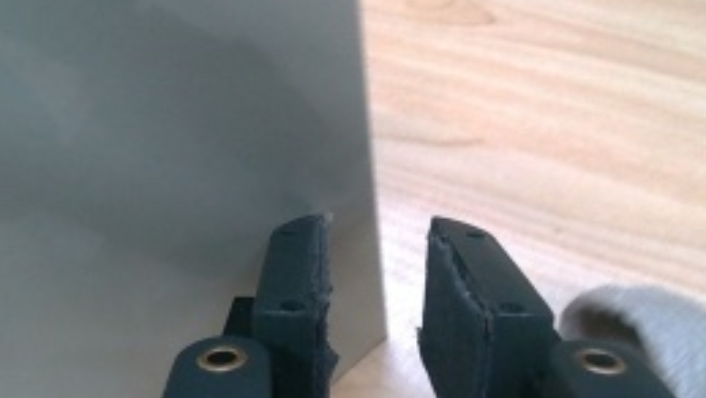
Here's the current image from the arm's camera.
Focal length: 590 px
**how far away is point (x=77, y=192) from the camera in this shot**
Relative to the camera, point (x=77, y=192) sits at a depth of 3.2 in.

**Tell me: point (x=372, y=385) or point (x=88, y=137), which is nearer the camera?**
Comparing how far point (x=372, y=385) and point (x=88, y=137) are from the camera, the nearer is point (x=88, y=137).

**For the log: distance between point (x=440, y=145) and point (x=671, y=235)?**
Going straight from point (x=440, y=145) to point (x=671, y=235) covers 3.1 in.

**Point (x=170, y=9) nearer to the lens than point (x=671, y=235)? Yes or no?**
Yes

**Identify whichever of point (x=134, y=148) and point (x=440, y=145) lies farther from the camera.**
For point (x=134, y=148) versus point (x=440, y=145), the deeper object is point (x=440, y=145).

